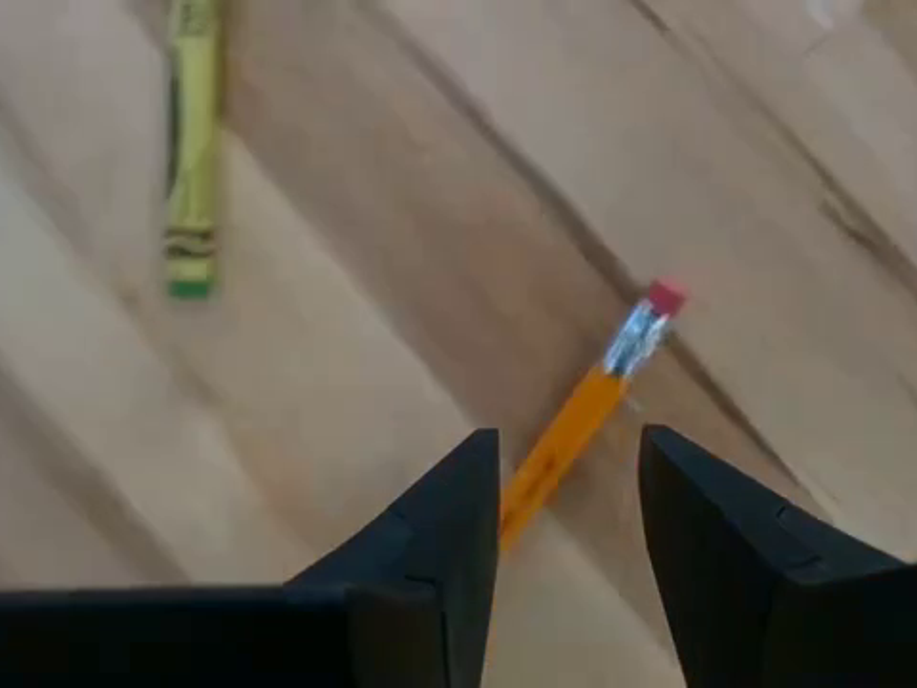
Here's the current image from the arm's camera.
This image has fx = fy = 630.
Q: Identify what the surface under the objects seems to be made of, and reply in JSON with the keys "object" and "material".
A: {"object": "surface", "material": "wood"}
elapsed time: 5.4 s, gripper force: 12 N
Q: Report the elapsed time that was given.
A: 5.4 s
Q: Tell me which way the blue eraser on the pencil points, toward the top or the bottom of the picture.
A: The eraser is actually pinkish-red, not blue, and it points toward the top right.
Q: How much should the hand move in the plane at right angles to the fingers to point right at the yellow-green crayon located at x=190, y=153? A rough figure will do. Tell me briefly.
A: Correction is 3 inches left and 2 inches up.
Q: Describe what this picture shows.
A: A black two-fingered gripper is poised over an orange pencil on a wooden plank surface, with a yellow-green crayon lying at the upper left.
